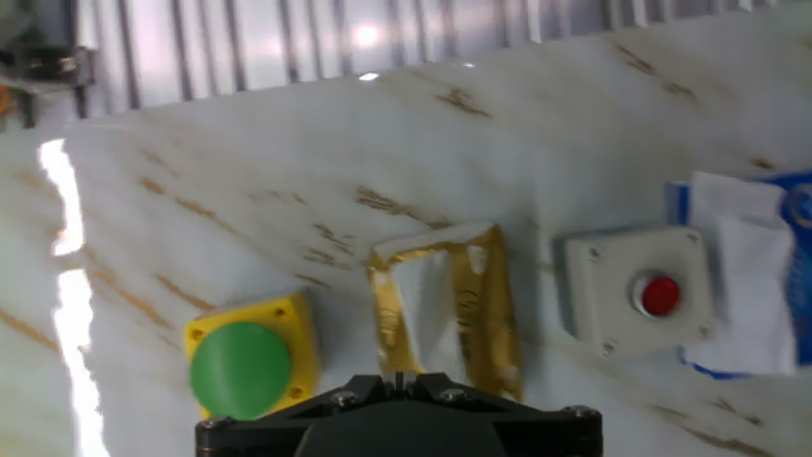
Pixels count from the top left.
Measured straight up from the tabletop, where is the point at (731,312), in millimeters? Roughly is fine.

53

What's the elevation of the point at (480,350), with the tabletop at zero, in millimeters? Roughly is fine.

54

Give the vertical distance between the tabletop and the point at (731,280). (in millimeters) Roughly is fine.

57

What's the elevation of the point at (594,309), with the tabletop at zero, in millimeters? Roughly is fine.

82

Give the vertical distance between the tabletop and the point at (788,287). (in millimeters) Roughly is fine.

61

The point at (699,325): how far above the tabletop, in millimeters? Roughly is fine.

82

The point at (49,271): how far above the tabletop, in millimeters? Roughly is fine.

0

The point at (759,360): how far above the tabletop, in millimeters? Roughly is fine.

56

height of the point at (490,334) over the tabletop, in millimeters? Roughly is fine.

43

